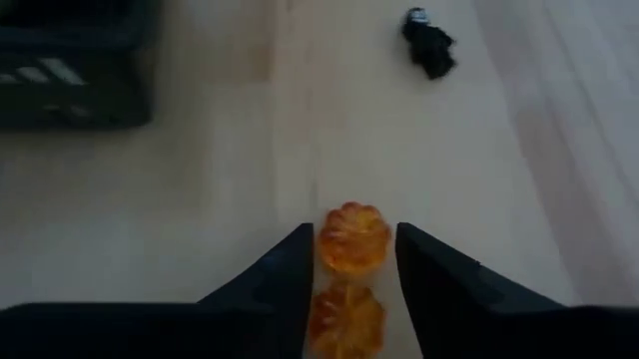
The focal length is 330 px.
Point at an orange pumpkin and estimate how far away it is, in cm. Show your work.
Location: (353, 239)
Edges: (347, 273), (361, 204)
Span in the image = √((361 - 347)² + (273 - 204)²) = 70 px
True span ≈ 2.2 cm
Distance = focal length · true span / span in the image = 330 · 2.2 / 70 = 10.4 cm
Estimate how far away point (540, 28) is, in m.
0.179
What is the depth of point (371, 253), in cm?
9.8
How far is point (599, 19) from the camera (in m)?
0.194
